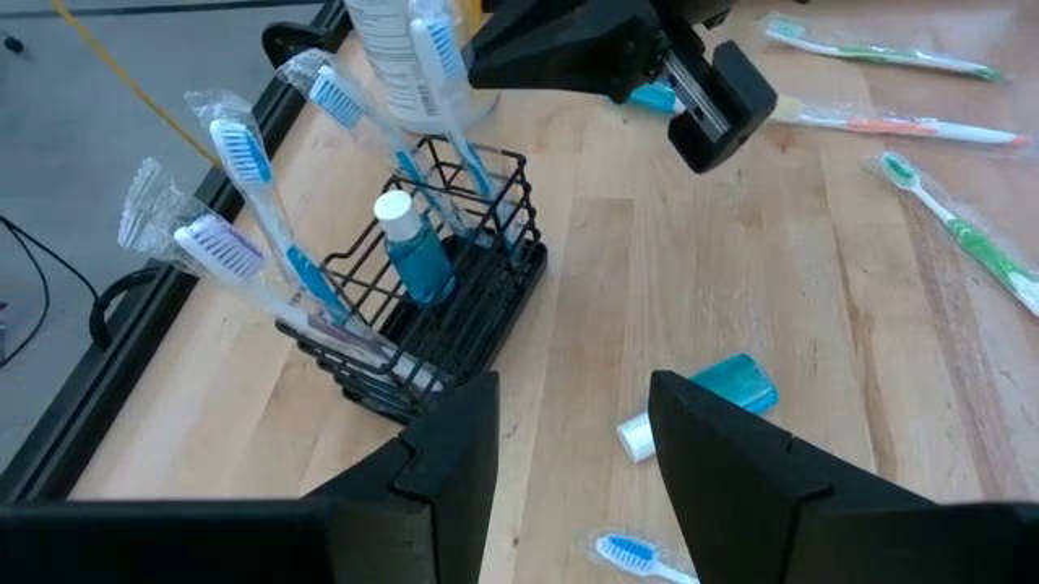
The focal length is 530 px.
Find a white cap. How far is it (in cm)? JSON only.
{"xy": [398, 218], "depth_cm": 29.6}
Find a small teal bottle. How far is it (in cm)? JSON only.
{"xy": [416, 253], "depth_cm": 32.2}
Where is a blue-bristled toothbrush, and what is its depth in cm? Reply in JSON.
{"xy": [439, 54], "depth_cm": 22.8}
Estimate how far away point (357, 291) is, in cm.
39.9
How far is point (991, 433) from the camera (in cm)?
27.9
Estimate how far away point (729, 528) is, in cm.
7.3
